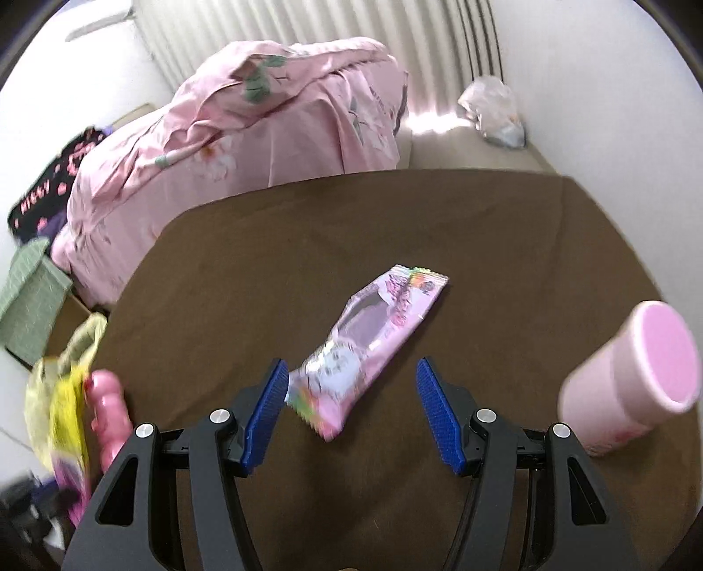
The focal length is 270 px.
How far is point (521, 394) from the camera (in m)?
0.113
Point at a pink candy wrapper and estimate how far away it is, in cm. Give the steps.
Pixel: (382, 316)
Endpoints: (337, 322), (388, 360)
Span in the image = √((388 − 337)² + (360 − 322)²) = 64 px
Physical span ≈ 3.3 cm
Depth = focal length × physical span ÷ span in the image = 270 × 3.3 ÷ 64 = 13.9 cm
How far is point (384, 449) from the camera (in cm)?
11.2
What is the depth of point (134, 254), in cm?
59.4
